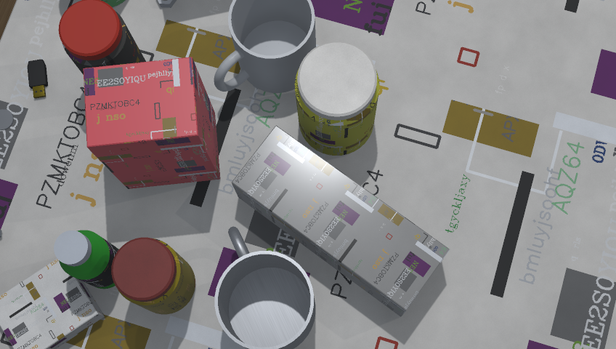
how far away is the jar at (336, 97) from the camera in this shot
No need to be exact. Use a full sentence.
The photo places the jar at (336, 97) at a depth of 82 cm.
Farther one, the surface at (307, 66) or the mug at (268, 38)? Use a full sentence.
When the surface at (307, 66) and the mug at (268, 38) are compared by camera distance, the farther is the mug at (268, 38).
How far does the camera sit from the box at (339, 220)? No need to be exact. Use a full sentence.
From where the picture was taken, the box at (339, 220) is about 85 cm away.
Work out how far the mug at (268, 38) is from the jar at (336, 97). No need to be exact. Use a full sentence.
Measured point to point, the mug at (268, 38) and the jar at (336, 97) are 18 cm apart.
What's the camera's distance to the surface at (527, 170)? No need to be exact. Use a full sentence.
From the viewpoint of this photo, the surface at (527, 170) is 93 cm away.
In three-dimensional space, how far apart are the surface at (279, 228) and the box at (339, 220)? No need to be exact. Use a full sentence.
The direct distance between the surface at (279, 228) and the box at (339, 220) works out to 9 cm.
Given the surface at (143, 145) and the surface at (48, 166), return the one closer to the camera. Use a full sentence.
Of the surface at (143, 145) and the surface at (48, 166), the shallower in depth is the surface at (143, 145).
